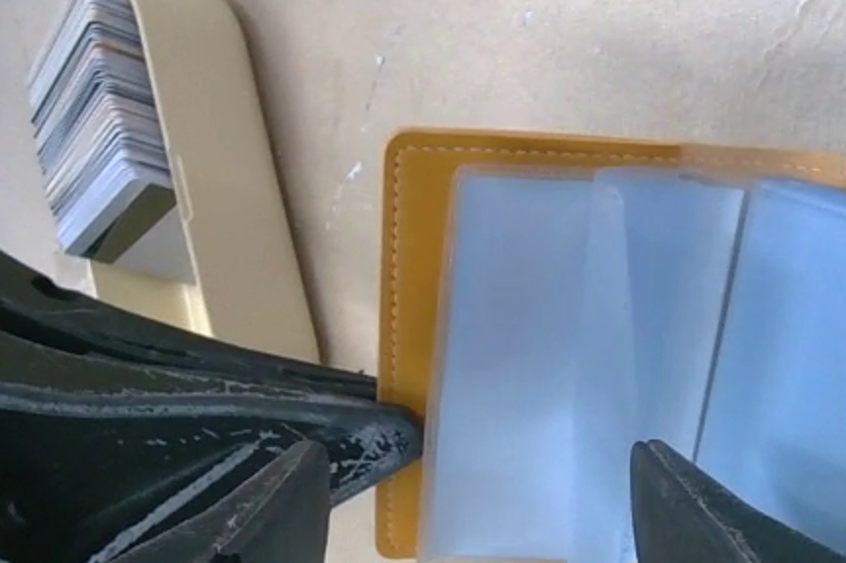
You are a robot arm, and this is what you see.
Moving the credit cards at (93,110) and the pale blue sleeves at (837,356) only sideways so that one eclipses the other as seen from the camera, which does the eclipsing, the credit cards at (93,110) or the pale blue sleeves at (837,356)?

the pale blue sleeves

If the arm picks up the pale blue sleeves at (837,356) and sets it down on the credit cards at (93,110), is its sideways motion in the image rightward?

no

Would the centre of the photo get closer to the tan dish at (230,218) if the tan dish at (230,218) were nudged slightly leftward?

no

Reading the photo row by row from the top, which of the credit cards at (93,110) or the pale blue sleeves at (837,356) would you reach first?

the credit cards

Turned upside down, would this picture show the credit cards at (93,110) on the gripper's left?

no

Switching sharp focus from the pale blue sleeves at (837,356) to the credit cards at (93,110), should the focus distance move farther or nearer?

farther

